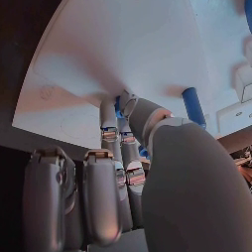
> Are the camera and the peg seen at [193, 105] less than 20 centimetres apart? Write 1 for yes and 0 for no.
1
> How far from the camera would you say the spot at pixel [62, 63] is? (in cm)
10.0
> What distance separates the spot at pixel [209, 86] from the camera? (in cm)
14.1
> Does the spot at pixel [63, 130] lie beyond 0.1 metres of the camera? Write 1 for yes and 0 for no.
1
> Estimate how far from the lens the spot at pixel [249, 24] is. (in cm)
6.6
